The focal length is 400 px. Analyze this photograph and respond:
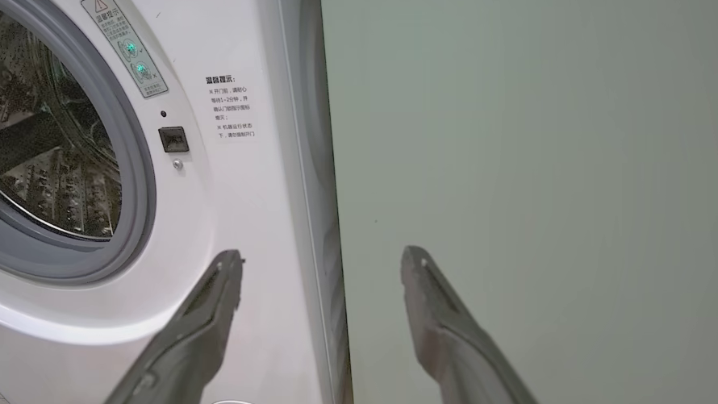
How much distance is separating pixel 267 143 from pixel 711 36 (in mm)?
302

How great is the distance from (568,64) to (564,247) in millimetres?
151

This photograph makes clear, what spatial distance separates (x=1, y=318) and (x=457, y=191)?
0.576m

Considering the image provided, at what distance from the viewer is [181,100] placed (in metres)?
0.306

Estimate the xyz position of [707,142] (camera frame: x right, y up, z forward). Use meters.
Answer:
(0.246, 0.042, 0.295)

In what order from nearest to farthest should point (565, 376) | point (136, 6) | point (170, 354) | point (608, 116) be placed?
point (170, 354) < point (136, 6) < point (608, 116) < point (565, 376)

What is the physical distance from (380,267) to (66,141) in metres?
0.631

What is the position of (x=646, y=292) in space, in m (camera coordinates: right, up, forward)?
(0.250, -0.079, 0.365)

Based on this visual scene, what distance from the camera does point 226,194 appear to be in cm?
32.8

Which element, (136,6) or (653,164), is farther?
(653,164)

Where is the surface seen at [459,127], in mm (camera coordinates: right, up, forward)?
(72, 53, 295)

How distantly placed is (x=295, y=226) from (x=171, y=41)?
17.5 cm

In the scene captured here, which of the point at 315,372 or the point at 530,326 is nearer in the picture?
the point at 530,326

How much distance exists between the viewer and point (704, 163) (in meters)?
0.303

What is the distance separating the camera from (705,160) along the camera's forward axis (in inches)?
11.87

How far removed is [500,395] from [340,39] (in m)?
0.247

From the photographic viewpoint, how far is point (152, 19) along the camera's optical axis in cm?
25.8

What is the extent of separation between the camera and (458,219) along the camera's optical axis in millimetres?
335

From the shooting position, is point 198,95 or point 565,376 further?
point 565,376

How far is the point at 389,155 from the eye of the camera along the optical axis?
12.14 inches

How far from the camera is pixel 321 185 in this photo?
13.43 inches

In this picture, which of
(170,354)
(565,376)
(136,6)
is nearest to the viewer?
(170,354)

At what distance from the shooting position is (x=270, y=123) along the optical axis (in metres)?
0.294
